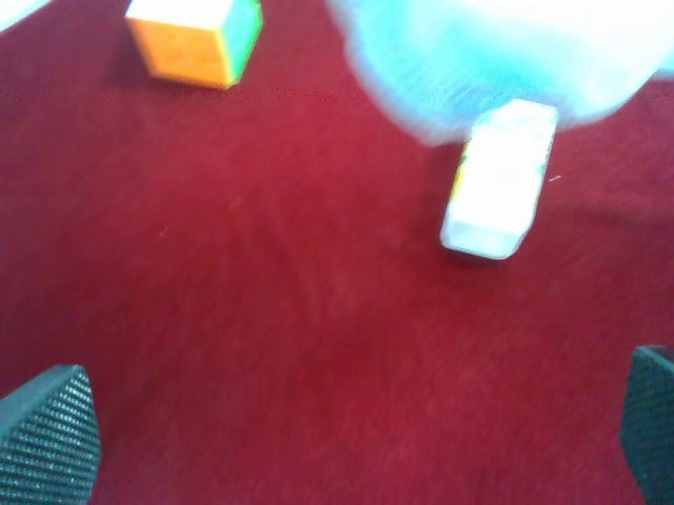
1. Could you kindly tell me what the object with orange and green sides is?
A small cube-like block
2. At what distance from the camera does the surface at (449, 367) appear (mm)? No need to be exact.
352 mm
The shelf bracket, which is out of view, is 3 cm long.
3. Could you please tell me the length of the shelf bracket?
3 cm
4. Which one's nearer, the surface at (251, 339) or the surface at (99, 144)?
The surface at (251, 339)
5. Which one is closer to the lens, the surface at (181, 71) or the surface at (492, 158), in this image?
The surface at (492, 158)
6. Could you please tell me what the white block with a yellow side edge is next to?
It is next to the large, pale blue rounded object.
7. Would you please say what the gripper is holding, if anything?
Nothing; it is empty.
